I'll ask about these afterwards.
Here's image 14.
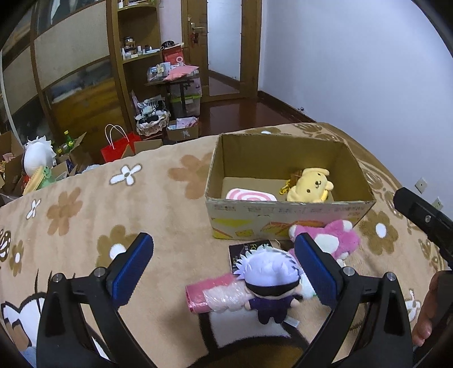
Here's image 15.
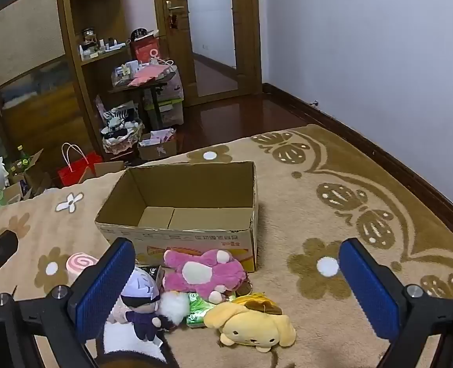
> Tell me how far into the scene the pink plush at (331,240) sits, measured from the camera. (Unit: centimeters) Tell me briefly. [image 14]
That's 20.2 centimetres.
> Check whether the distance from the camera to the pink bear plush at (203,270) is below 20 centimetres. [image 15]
no
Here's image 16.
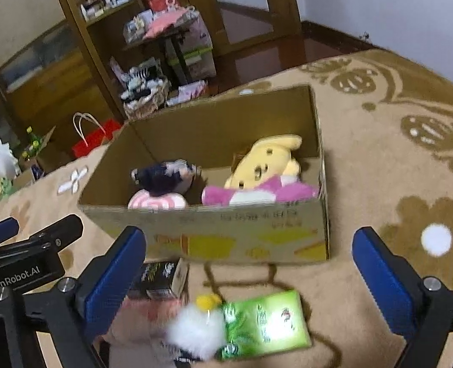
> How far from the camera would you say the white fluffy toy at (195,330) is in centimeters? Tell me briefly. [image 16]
Its depth is about 19.5 centimetres.
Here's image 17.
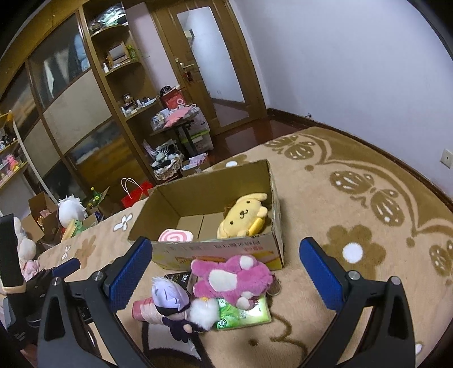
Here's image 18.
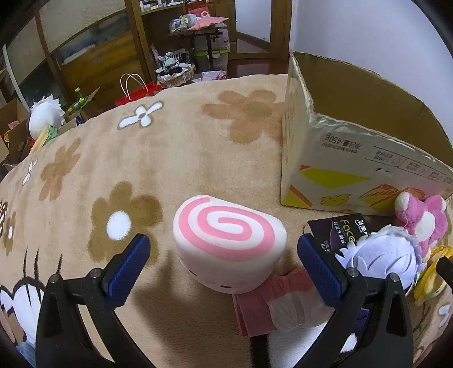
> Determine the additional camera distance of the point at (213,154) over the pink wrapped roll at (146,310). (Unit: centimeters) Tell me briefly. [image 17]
Looks like 151.3 centimetres.
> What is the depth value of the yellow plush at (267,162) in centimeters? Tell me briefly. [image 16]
Approximately 27.7 centimetres.
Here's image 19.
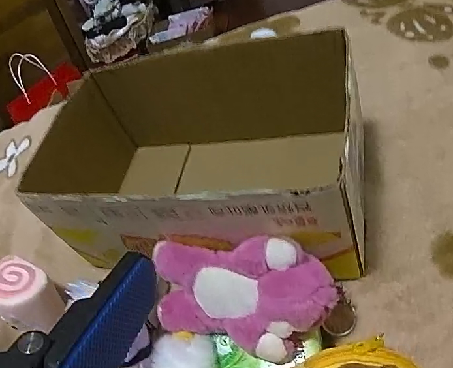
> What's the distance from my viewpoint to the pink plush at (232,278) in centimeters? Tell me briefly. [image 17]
The depth is 20.4 centimetres.
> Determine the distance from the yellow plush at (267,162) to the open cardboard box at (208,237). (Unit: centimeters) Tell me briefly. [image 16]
I get 10.5 centimetres.
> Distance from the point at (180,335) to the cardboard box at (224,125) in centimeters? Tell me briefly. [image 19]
It comes to 19.7 centimetres.
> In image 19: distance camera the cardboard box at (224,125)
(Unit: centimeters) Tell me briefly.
It's roughly 37.3 centimetres from the lens.
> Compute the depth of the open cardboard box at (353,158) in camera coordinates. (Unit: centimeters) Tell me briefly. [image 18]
Close to 8.9 centimetres.
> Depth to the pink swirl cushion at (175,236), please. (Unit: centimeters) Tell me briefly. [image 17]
Approximately 30.3 centimetres.
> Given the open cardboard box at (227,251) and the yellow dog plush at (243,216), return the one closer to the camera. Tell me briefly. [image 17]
It's the open cardboard box.
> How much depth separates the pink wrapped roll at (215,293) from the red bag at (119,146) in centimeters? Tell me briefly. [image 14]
About 58.3 centimetres further away.
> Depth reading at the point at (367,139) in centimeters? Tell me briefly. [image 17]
Depth: 93.1 centimetres.
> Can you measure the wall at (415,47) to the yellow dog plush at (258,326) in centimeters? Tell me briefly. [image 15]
approx 129.3 centimetres
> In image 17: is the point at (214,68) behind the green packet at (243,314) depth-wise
yes
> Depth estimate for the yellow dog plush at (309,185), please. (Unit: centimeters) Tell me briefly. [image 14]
About 28.8 centimetres from the camera.
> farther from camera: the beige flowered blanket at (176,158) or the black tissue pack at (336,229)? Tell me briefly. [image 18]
the beige flowered blanket
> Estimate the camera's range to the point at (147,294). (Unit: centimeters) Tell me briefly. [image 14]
Estimated at 21.0 centimetres.
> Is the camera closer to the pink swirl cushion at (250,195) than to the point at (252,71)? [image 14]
yes
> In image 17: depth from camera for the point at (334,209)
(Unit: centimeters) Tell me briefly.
28.3 centimetres.
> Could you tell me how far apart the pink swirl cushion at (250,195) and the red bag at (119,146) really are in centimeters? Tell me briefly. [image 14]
About 81.1 centimetres apart.
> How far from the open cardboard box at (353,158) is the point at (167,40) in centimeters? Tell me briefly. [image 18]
Estimated: 146.9 centimetres.
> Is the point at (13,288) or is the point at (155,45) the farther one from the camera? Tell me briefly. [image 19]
The point at (155,45) is the farther one.
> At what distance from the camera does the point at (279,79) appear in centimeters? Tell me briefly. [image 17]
156.6 centimetres, roughly.
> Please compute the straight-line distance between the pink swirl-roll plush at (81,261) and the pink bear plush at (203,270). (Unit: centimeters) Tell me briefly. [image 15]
Roughly 22.1 centimetres.
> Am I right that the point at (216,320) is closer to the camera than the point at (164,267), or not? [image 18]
yes
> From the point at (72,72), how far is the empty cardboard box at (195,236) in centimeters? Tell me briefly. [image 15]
roughly 139.0 centimetres
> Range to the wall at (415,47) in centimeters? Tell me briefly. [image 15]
About 75.4 centimetres from the camera.
